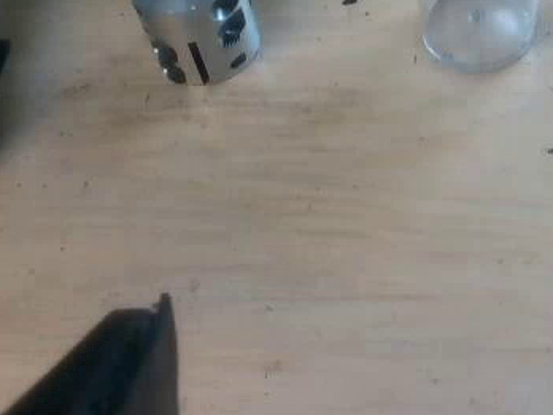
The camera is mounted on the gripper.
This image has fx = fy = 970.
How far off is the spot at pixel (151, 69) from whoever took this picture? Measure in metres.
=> 0.37 metres
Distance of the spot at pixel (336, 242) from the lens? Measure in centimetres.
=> 32 centimetres
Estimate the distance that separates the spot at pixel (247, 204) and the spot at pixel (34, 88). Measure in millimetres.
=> 102 millimetres
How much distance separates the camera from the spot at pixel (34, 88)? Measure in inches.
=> 15 inches
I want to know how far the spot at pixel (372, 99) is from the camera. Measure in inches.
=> 14 inches
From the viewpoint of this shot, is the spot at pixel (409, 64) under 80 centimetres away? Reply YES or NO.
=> YES
